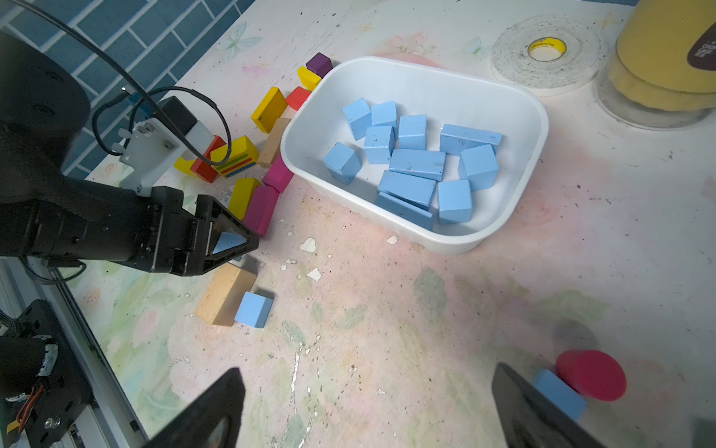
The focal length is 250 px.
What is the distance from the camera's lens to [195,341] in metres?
0.292

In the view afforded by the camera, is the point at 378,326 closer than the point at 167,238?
No

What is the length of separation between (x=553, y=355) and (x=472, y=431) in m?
0.088

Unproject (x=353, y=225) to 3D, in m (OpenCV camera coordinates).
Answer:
(-0.010, -0.007, 0.299)

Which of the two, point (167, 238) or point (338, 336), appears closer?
point (167, 238)

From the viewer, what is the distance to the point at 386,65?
300 mm

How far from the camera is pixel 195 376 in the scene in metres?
0.276

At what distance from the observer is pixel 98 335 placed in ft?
1.086

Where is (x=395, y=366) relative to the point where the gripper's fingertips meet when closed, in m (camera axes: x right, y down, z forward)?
(0.031, 0.065, 0.138)

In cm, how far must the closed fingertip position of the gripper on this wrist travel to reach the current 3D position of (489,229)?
14.7

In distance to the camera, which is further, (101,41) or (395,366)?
(101,41)

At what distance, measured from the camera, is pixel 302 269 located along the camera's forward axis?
0.293m

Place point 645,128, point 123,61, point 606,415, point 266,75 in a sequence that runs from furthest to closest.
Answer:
point 123,61
point 266,75
point 645,128
point 606,415

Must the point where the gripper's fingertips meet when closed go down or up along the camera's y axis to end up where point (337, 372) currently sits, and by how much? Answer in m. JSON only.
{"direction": "down", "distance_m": 0.075}

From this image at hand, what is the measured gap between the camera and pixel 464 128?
275mm

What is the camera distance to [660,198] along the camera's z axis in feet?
0.762

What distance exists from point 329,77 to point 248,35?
1.189 ft

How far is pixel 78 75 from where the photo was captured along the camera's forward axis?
0.452 meters

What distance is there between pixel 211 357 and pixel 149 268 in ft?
0.437

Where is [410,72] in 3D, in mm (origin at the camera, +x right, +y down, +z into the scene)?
(56, -170, 288)

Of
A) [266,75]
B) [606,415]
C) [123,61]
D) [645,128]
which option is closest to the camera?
[606,415]

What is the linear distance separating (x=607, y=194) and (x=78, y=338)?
0.639 m

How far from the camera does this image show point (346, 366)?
0.242 meters

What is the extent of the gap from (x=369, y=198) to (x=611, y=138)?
10.34 inches

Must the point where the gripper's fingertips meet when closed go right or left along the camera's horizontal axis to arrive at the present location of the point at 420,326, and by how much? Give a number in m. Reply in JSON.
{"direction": "right", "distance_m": 0.055}

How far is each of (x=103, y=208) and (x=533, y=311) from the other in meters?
0.342

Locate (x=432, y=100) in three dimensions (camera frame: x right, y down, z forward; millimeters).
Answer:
(83, -145, 298)
